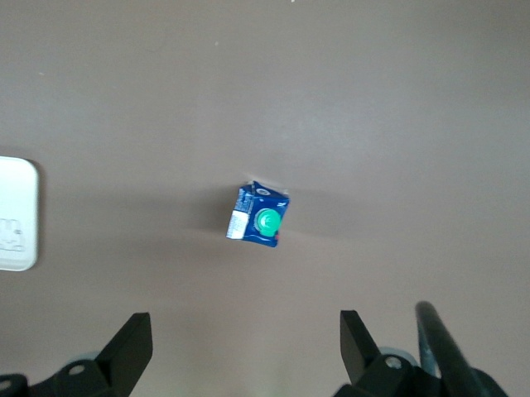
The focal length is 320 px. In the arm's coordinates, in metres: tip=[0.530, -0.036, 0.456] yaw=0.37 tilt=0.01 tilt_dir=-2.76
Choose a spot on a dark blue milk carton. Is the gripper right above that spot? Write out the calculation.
Dark blue milk carton: at (258, 212)
Spot straight below the gripper: (259, 223)
Gap right in the picture ≈ -0.002 m
Gap up in the picture ≈ 0.012 m
Picture right, in the arm's axes = (cos(yaw), sin(yaw)) = (cos(0.37), sin(0.37)) = (0.932, 0.362)
Picture up, in the arm's axes = (-sin(yaw), cos(yaw)) = (-0.362, 0.932)
Move = gap right × picture right + gap up × picture up = -0.002 × (0.932, 0.362) + 0.012 × (-0.362, 0.932) = (-0.006, 0.010) m
New position = tip + move = (0.530, -0.036) + (-0.006, 0.010) = (0.524, -0.026) m
Length of the move = √((-0.006)² + 0.010²) = 0.012 m
Lined up (within 0.02 m)? 0.012 < 0.02, so yes
